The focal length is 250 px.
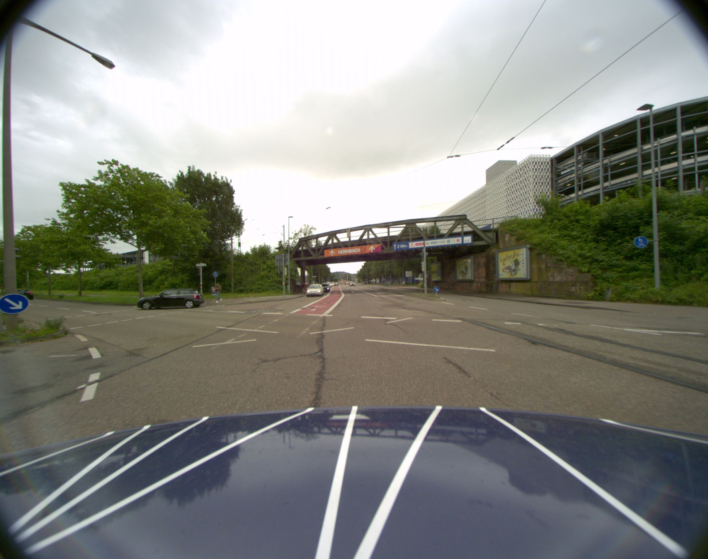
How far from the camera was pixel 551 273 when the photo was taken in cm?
1806

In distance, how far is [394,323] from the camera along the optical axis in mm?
9946

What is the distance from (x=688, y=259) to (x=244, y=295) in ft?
110

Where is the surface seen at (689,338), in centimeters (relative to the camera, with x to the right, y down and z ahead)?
(893, 151, 664)

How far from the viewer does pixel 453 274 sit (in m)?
33.3

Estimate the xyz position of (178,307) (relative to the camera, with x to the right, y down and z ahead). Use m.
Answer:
(-12.31, 1.73, 17.28)

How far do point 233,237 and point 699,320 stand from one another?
39.9 meters

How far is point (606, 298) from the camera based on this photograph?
1441 centimetres

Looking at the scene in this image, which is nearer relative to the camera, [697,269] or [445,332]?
[445,332]

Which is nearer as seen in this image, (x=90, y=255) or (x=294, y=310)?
(x=294, y=310)

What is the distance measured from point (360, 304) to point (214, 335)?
12103mm

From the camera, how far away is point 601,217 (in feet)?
56.9

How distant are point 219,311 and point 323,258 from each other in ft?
68.2

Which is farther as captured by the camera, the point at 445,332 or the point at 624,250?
the point at 624,250

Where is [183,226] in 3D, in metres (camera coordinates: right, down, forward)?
(-15.88, -5.16, 22.98)

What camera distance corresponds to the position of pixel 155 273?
157ft

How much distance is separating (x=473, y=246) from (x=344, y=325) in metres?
21.8

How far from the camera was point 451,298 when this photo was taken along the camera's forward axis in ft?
76.6

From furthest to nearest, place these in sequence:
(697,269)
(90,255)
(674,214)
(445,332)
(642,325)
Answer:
(90,255), (674,214), (697,269), (642,325), (445,332)

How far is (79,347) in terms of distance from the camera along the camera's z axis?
701 cm

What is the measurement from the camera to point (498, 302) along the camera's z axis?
19.1 meters

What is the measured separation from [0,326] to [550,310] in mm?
23553

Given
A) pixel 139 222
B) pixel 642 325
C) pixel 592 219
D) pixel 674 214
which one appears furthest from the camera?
pixel 139 222
